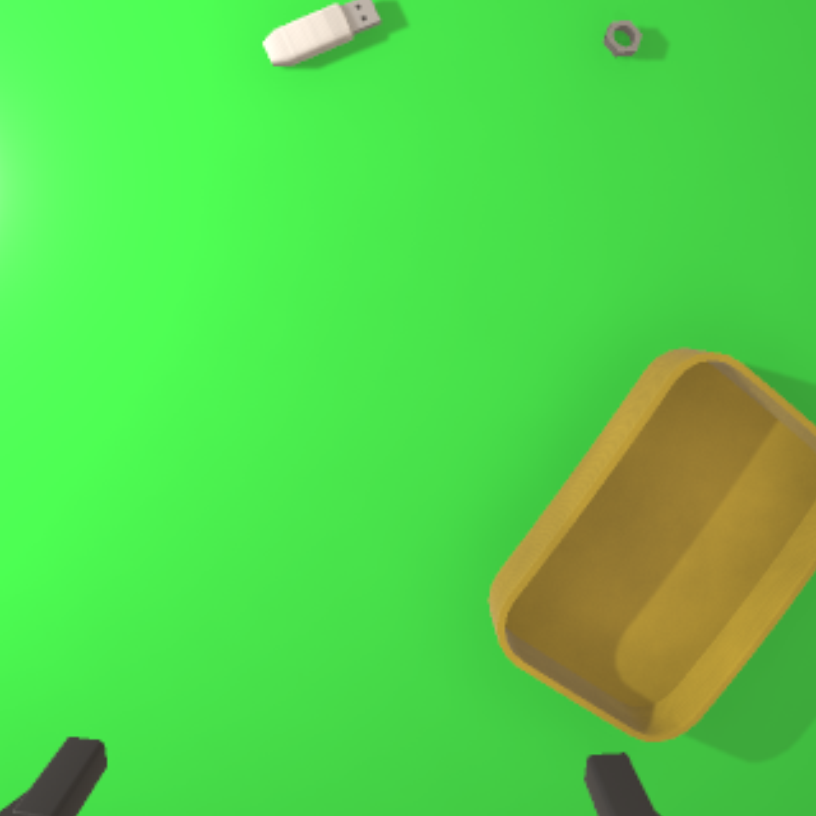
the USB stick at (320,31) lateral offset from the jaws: Left by 0.018 meters.
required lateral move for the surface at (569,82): Right.
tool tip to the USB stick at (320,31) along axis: 0.151 meters.
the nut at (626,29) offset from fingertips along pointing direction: 0.157 meters.
